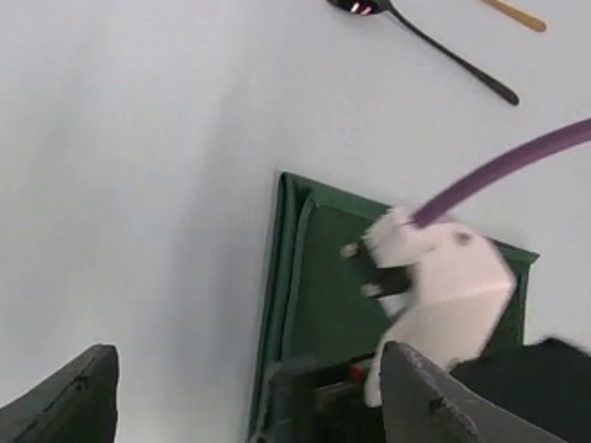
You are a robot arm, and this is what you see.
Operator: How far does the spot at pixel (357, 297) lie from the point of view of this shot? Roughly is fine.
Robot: 492 millimeters
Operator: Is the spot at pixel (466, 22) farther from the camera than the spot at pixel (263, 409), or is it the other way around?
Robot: The spot at pixel (466, 22)
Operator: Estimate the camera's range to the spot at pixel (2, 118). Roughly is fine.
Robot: 387 millimeters
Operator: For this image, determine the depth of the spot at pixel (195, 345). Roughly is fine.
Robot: 424 millimeters
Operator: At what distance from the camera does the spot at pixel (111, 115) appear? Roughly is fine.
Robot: 423 millimeters
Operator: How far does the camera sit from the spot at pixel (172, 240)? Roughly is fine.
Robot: 429 millimeters
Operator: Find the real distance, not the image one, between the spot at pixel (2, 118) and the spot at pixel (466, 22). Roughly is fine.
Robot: 394 millimeters
